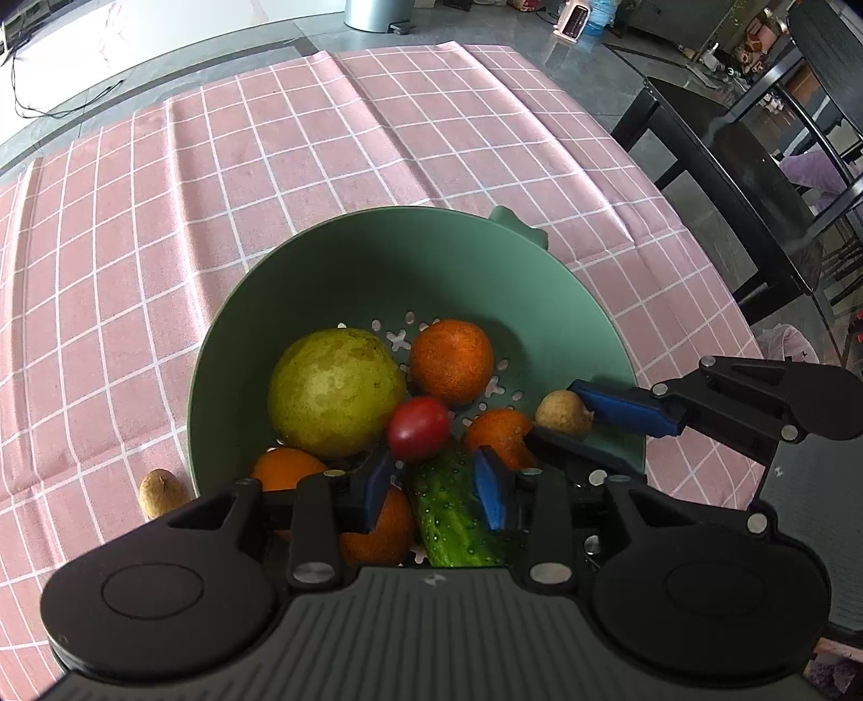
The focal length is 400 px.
From the camera, how far is the tomato?
a: 16.4 cm b: 7.8 cm
a: 16.4 cm
In this picture, how far from the camera is the green bowl?
a: 20.6 cm b: 35.0 cm
a: 20.6 cm
How much is the width of the tomato?
a: 4.1 cm b: 2.6 cm
b: 2.6 cm
depth of the small brown round fruit at pixel (x=163, y=493)
a: 23.4 cm b: 16.4 cm
b: 16.4 cm
Give the depth of the large yellow-green pear-like fruit at pixel (x=337, y=387) relative to the camera.
a: 10.1 cm b: 16.5 cm
b: 16.5 cm
Please report the distance between the lens and the dark cucumber.
a: 8.5 cm b: 27.8 cm c: 15.3 cm
c: 15.3 cm
